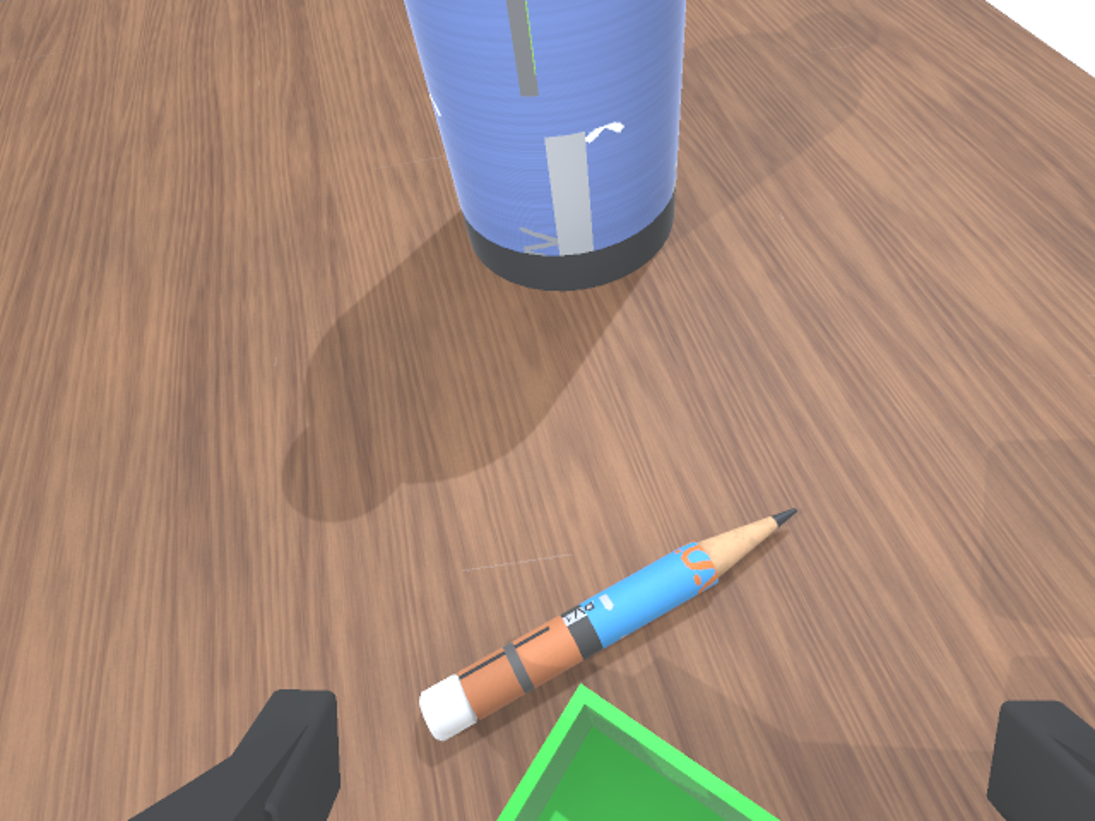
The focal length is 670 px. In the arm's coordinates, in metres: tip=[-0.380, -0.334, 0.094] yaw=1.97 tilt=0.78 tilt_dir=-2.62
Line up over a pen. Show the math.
Pen: pixel (587, 628)
Going straight down, the gripper lands at: (663, 752)
Gap right in the picture ≈ -0.013 m
Gap up in the picture ≈ 0.025 m
Picture right, in the arm's axes = (cos(yaw), sin(yaw)) = (cos(1.97), sin(1.97)) = (-0.389, 0.921)
Picture up, in the arm's axes = (-sin(yaw), cos(yaw)) = (-0.921, -0.389)
Move = gap right × picture right + gap up × picture up = -0.013 × (-0.389, 0.921) + 0.025 × (-0.921, -0.389) = (-0.018, -0.022) m
Target = tip + move = (-0.380, -0.334) + (-0.018, -0.022) = (-0.398, -0.356) m
Distance to move = √((-0.018)² + (-0.022)²) = 0.028 m
Lined up already (within 0.02 m)? 0.028 ≥ 0.02, so no
